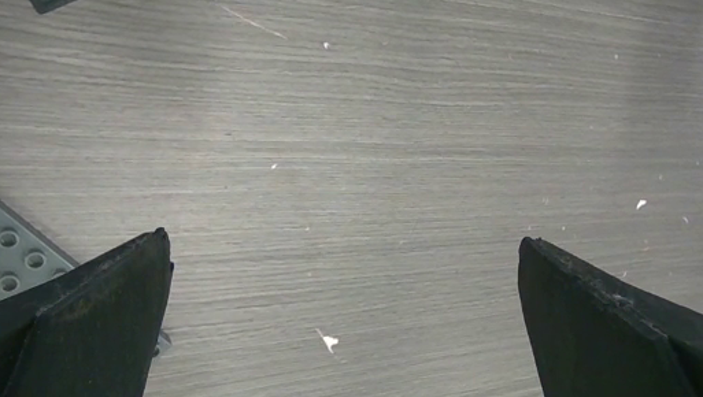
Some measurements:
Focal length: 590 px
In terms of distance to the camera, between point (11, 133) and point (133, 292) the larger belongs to point (11, 133).
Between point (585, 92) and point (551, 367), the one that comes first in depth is point (551, 367).
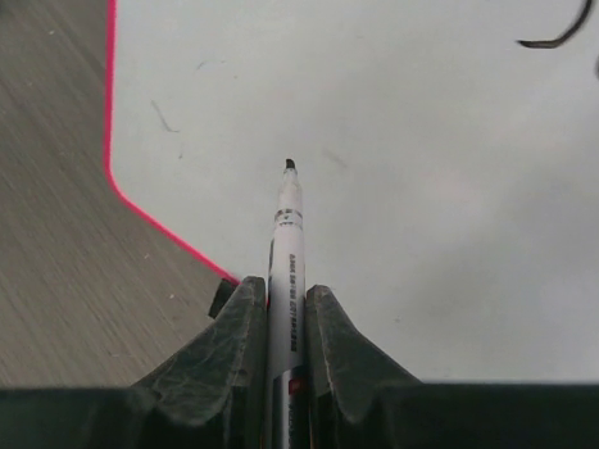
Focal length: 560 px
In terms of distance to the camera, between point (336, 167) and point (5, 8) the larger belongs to point (5, 8).
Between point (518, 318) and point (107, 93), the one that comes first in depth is point (518, 318).
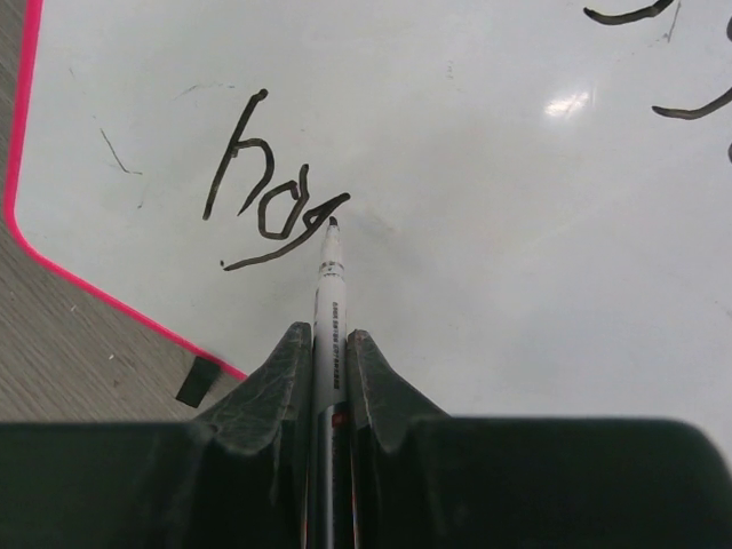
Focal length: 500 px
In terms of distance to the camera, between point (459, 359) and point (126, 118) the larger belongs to point (459, 359).
